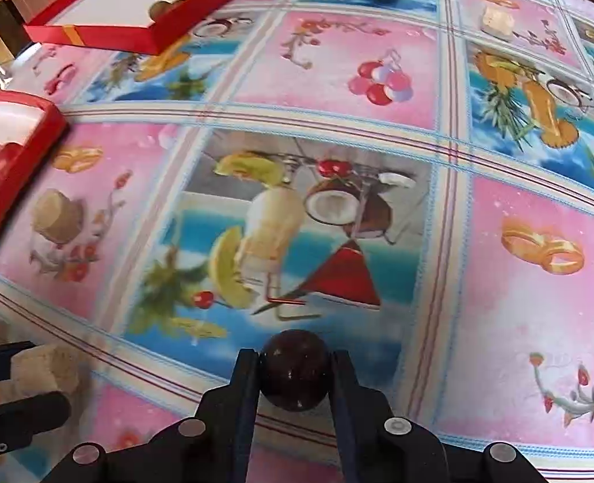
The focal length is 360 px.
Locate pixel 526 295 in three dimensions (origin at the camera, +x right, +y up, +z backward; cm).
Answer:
(10.8, -2.3, -14.0)

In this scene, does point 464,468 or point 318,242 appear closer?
point 464,468

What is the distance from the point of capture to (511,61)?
216 mm

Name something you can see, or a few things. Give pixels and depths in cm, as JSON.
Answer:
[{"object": "dark round fruit", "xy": [294, 376], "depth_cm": 10.8}]

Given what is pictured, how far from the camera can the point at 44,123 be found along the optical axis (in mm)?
191

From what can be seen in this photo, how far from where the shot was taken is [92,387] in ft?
0.454

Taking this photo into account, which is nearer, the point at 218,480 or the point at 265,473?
the point at 218,480

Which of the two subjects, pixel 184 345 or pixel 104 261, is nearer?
pixel 184 345

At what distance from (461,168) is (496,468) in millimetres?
151

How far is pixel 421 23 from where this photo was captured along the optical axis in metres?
0.239

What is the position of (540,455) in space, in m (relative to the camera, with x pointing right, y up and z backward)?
(0.109, -0.091, -0.107)

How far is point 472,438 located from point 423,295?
0.219 ft

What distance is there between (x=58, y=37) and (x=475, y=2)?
0.436 m

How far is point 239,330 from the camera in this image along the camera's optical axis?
146mm

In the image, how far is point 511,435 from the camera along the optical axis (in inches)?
4.49

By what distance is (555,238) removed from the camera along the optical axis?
15.0cm

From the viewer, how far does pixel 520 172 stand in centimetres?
16.9

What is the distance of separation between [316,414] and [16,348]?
5.65 inches
